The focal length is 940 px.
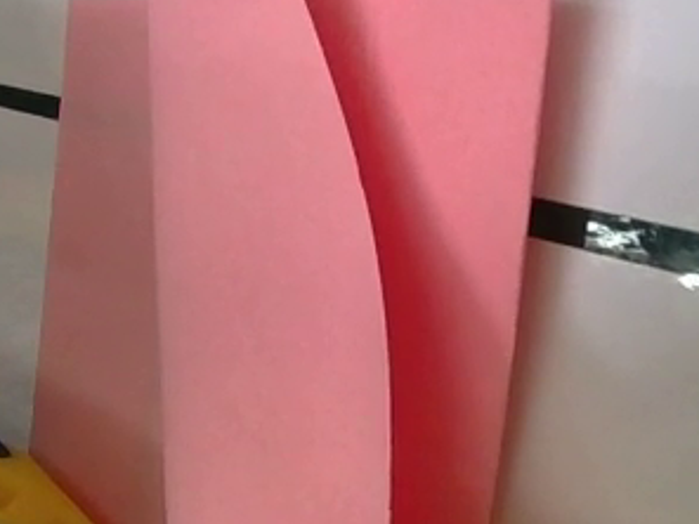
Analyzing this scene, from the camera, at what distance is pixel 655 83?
8.6 cm

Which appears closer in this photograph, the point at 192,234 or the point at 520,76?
the point at 520,76

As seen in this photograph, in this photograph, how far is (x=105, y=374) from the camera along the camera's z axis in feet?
0.478

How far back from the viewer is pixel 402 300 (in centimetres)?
10.1

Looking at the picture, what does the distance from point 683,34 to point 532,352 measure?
34 mm

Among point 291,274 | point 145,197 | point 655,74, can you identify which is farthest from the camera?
point 145,197

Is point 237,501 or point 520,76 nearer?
point 520,76

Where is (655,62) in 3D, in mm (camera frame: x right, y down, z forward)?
(28, -18, 86)

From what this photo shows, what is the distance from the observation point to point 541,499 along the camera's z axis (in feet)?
0.305

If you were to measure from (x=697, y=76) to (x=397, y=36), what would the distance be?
33 millimetres

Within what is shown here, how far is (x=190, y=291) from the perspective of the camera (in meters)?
0.120

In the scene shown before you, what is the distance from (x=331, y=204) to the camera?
0.339 feet

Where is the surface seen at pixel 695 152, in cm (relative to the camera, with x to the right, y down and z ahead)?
(3.1, -1.0, 8.3)

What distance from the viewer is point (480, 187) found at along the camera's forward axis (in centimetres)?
9.5

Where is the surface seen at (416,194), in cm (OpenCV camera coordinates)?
(0.7, -0.7, 10.0)

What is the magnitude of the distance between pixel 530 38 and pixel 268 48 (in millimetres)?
34

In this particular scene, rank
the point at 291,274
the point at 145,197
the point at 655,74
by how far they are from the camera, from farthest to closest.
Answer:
the point at 145,197, the point at 291,274, the point at 655,74

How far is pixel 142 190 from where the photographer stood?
0.140 m

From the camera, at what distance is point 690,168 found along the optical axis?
8.3cm

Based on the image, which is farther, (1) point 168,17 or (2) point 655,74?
(1) point 168,17

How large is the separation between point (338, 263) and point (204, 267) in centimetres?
2.3
